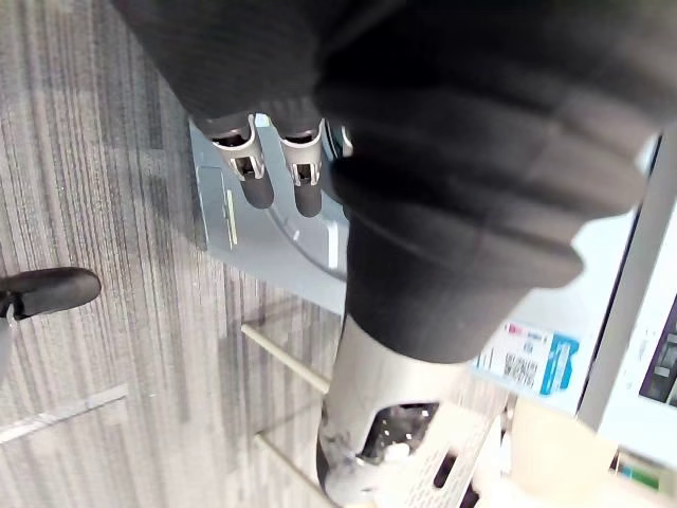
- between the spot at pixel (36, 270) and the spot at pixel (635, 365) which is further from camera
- The spot at pixel (36, 270).
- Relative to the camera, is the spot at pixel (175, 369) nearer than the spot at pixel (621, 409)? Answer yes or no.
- No.
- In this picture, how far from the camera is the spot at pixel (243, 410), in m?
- 0.854 metres.
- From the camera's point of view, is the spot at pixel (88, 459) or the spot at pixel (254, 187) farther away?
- The spot at pixel (88, 459).
